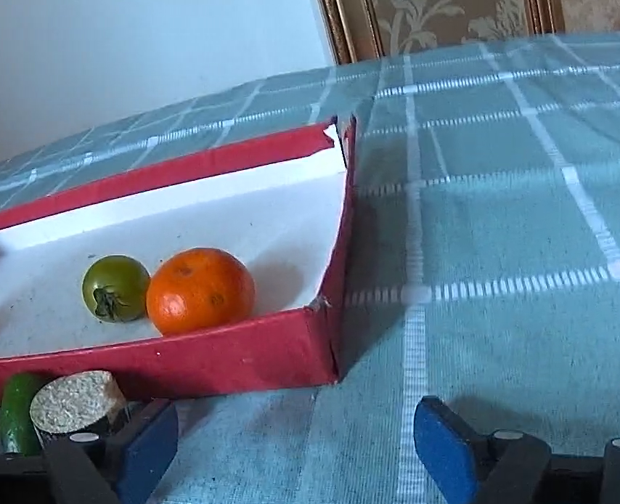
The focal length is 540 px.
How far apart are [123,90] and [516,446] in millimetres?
978

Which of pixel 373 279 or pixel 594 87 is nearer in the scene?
pixel 373 279

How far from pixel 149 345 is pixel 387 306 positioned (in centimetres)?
9.8

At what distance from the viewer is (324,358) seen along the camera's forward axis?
0.608 feet

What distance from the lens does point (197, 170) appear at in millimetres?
356

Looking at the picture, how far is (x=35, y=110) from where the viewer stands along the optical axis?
91.9cm

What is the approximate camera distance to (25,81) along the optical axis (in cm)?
89.0

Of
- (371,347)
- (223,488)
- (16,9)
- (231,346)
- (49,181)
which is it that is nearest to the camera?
(223,488)

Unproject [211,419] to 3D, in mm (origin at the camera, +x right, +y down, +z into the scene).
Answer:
(-36, 62, 191)

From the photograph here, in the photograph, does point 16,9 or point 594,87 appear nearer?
point 594,87

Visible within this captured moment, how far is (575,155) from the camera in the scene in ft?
0.986

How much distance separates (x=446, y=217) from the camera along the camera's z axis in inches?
10.79

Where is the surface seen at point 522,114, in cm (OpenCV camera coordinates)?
(15.8, -10.4, 37.6)

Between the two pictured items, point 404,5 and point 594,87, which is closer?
point 594,87

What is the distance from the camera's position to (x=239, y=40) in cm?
91.0

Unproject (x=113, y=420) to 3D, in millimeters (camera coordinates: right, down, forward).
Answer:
(-65, 55, 165)

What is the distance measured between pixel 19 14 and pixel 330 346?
3.167ft

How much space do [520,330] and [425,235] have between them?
0.085 meters

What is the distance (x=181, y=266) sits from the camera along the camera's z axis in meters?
0.223

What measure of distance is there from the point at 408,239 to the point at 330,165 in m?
0.098

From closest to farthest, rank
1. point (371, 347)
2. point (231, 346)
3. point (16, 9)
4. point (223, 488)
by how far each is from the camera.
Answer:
point (223, 488) → point (231, 346) → point (371, 347) → point (16, 9)

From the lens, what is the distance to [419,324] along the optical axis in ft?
0.686

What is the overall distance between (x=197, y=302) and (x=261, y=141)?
0.161 metres
